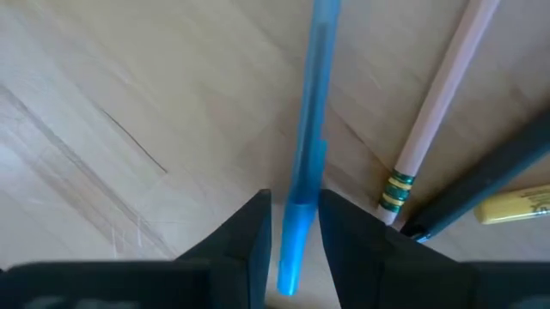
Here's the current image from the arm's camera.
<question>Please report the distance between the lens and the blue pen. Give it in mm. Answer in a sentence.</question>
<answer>Along the camera's viewing axis, the blue pen is 95 mm out.</answer>
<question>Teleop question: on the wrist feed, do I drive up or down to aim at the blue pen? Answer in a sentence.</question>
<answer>To face the blue pen head-on, the arm should shift in its camera frame up.</answer>
